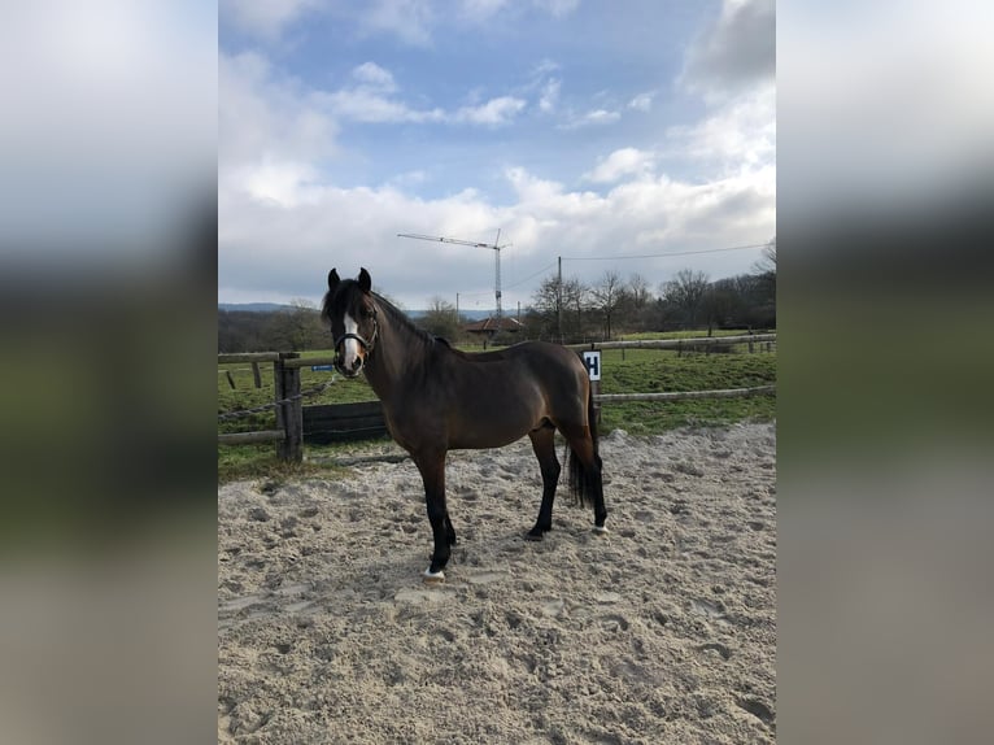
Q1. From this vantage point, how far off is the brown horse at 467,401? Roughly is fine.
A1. 414 centimetres

